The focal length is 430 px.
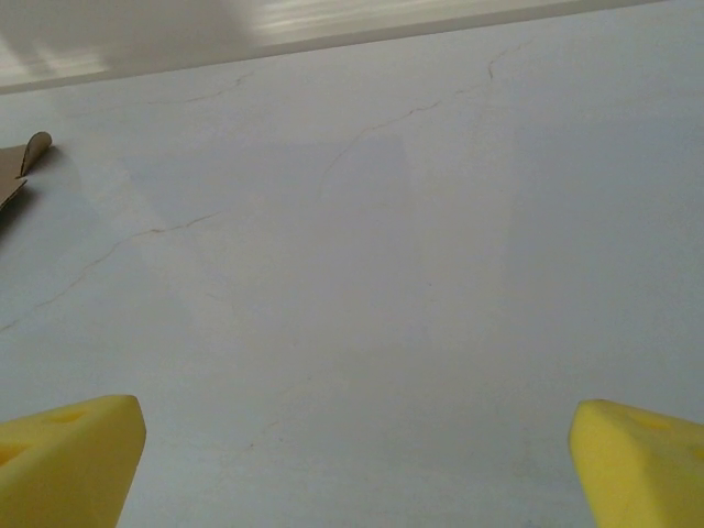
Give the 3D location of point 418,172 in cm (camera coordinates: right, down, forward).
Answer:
(4.1, -5.5, 25.7)

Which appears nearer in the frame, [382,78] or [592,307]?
[592,307]

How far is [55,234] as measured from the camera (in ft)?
0.982

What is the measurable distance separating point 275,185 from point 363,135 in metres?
0.069

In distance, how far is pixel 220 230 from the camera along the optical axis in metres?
0.262

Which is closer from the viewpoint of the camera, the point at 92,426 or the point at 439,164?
the point at 92,426

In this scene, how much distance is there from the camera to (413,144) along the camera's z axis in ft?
0.901

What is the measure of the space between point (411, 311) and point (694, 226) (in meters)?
0.132

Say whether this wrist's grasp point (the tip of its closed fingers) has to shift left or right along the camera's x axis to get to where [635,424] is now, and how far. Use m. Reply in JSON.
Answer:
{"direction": "right", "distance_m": 0.050}

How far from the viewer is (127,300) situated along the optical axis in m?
0.240

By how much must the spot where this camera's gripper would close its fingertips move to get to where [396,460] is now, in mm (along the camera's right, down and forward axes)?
(16, 38, 62)

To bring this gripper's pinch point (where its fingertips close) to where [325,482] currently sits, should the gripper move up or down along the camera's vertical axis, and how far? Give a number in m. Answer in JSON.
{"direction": "down", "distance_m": 0.046}

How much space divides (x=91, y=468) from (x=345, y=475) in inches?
3.91

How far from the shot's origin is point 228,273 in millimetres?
237

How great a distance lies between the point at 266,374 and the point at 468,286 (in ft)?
0.324

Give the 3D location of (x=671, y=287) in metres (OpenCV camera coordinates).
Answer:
(0.132, 0.010, 0.175)

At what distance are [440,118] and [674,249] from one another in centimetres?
15.8

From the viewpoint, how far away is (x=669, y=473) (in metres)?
0.066

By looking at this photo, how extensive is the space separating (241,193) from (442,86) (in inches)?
6.43

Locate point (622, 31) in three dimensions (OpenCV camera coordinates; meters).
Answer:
(0.196, -0.167, 0.308)

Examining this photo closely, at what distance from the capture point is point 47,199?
334 mm

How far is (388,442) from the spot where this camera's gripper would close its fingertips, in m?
0.076

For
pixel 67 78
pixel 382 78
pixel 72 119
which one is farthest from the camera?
pixel 67 78

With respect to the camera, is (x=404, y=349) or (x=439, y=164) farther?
(x=439, y=164)

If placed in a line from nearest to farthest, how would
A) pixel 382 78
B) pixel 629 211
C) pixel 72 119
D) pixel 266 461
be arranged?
pixel 266 461 → pixel 629 211 → pixel 382 78 → pixel 72 119

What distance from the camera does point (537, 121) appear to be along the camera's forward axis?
0.263m

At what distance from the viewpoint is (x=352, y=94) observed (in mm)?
333
